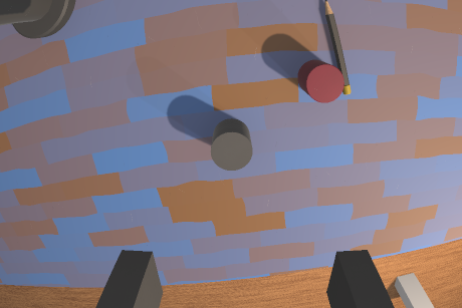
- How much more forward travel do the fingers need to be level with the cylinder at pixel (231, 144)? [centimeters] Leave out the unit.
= 20.6
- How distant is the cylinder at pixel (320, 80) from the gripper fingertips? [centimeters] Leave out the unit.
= 23.2
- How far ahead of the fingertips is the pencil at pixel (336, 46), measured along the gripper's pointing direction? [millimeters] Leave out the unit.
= 248
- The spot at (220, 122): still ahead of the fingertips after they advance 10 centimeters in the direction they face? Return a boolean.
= True
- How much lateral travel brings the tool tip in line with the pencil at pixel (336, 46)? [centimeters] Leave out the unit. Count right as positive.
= 10.1
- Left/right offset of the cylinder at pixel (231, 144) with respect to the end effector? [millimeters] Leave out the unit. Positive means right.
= -14
